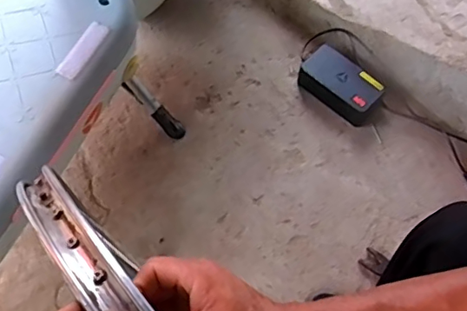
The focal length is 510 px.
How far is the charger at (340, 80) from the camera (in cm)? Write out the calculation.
Edge pixels: (303, 58), (376, 110)
True span: about 18.0 cm
Span in the image = sqrt((376 - 303)^2 + (110 - 58)^2) = 90 px
Distance = focal length * true span / span in the image = 510 * 18.0 / 90 = 102.0 cm
